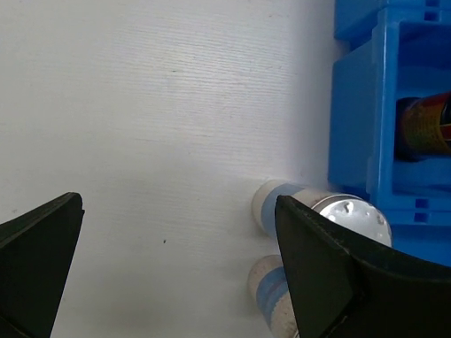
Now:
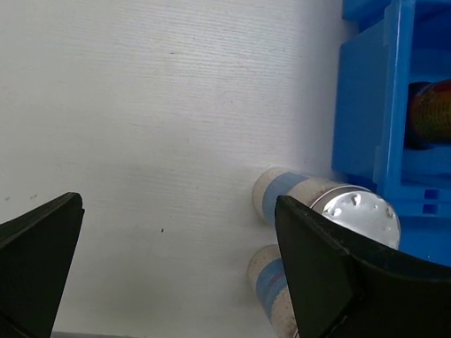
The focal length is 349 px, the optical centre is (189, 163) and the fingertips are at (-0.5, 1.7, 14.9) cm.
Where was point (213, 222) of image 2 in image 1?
[213, 233]
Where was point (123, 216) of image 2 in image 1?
[125, 227]
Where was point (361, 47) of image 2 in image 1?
[352, 65]
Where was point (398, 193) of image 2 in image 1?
[390, 202]
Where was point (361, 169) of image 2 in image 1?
[355, 180]
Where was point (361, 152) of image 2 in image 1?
[355, 164]
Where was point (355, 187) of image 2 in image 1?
[348, 196]
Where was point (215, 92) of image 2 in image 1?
[215, 108]
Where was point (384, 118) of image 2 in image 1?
[374, 131]
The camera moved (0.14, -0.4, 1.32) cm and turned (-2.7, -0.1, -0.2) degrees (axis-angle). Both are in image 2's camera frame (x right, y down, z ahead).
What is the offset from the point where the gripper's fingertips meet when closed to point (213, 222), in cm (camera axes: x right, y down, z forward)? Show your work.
In image 1: (213, 233)
Lens distortion: small
Corrected for the turn = (213, 233) rotated by (2.7, 0.1, 0.2) degrees = (213, 216)
Shift in y = 216 - 222 = -6 px, too small to triangulate
Depth by eye ~ 35.6 cm
Right of the camera = (x - centre x) * depth / focal length = (213 - 189) * 35.6 / 349 = 2.4 cm
Down from the camera = (y - centre y) * depth / focal length = (222 - 163) * 35.6 / 349 = 6.0 cm
From the fingertips = (right, down, depth) - fingertips = (2.4, 6.0, 35.6) - (-0.5, 1.7, 14.9) = (2.9, 4.3, 20.7) cm
Between the fingers? no
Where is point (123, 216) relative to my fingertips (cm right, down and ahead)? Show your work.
In image 1: (125, 227)
Lens distortion: small
Corrected for the turn = (125, 227) rotated by (2.7, 0.1, 0.2) degrees = (126, 210)
Shift in y = 210 - 216 = -6 px, too small to triangulate
Depth by eye ~ 35.2 cm
Right of the camera = (x - centre x) * depth / focal length = (123 - 189) * 35.2 / 349 = -6.7 cm
Down from the camera = (y - centre y) * depth / focal length = (216 - 163) * 35.2 / 349 = 5.3 cm
From the fingertips = (right, down, depth) - fingertips = (-6.7, 5.3, 35.2) - (-0.5, 1.7, 14.9) = (-6.2, 3.6, 20.3) cm
Between the fingers? no
